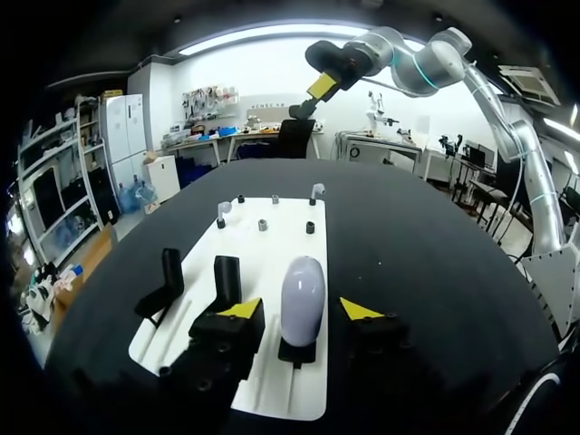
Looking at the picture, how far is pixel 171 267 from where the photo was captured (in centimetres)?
13.7

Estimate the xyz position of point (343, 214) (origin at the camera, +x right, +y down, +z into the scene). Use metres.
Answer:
(0.063, -0.022, 0.300)

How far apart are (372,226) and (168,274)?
264mm

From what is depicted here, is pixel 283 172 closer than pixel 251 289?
No

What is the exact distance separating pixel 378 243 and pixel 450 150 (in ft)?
9.786

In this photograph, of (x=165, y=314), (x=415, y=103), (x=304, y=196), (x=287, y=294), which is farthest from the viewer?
(x=415, y=103)

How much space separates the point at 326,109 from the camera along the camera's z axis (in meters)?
2.516

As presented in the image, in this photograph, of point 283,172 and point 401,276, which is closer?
point 401,276

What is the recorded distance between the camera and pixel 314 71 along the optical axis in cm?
223.0

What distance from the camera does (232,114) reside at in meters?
2.626

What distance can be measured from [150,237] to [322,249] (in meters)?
0.264

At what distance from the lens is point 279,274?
0.586 ft

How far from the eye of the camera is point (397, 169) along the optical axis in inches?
24.18

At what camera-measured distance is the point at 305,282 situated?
0.318 ft

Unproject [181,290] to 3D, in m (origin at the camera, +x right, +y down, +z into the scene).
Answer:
(-0.111, 0.057, 0.142)

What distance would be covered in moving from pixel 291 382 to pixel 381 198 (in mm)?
358

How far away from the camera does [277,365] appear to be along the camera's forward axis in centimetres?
10.3

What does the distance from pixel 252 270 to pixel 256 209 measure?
0.133m

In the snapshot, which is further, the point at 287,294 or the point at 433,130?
the point at 433,130

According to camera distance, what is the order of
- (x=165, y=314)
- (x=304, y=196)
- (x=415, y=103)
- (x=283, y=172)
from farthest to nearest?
(x=415, y=103) → (x=283, y=172) → (x=304, y=196) → (x=165, y=314)

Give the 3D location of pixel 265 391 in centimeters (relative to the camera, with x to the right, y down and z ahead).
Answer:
(-2.4, 10.3, 8.6)

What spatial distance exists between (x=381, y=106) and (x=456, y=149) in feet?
4.277

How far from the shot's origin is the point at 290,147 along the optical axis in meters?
1.955
